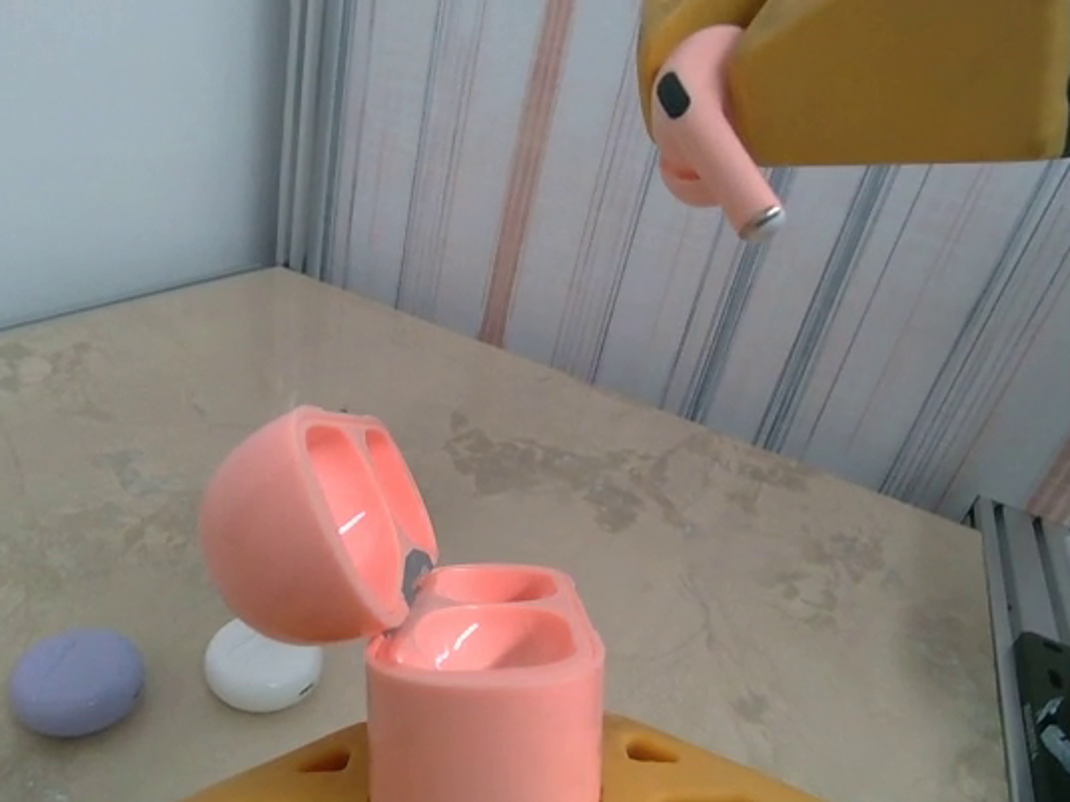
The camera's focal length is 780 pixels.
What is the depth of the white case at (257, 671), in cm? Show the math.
Actual size ≈ 4.8 cm
Endpoints: (204, 653), (311, 690)
Size in pixels = sqrt((311 - 204)^2 + (690 - 653)^2) = 113 px
Depth = focal length * actual size / size in pixels = 780 * 4.8 / 113 = 33.1 cm
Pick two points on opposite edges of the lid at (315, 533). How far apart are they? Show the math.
Actual size ≈ 2.0 cm
Endpoints: (272, 421), (356, 637)
Size in pixels = sqrt((356 - 272)^2 + (637 - 421)^2) = 232 px
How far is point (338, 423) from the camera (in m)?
0.078
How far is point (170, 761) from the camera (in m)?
0.304
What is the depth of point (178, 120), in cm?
76.3
